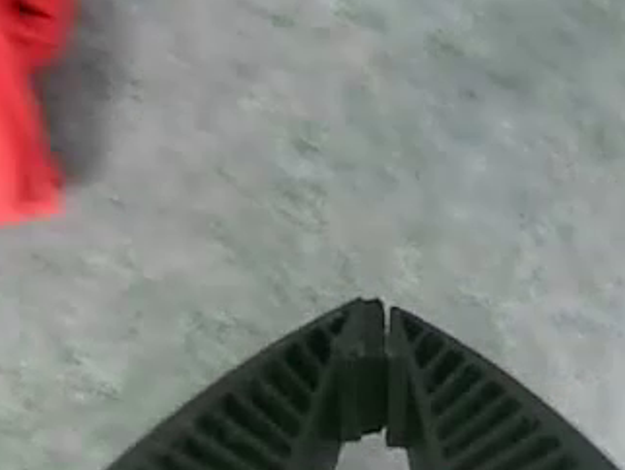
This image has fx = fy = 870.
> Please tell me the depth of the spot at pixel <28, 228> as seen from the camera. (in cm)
23.4 centimeters
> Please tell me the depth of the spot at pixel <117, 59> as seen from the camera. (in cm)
22.5 centimeters
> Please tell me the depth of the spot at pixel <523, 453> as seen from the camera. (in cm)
9.8 centimeters
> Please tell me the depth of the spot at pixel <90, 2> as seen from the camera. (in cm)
22.2 centimeters
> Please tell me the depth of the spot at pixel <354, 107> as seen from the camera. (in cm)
22.8 centimeters
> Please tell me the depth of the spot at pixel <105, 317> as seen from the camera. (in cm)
23.9 centimeters
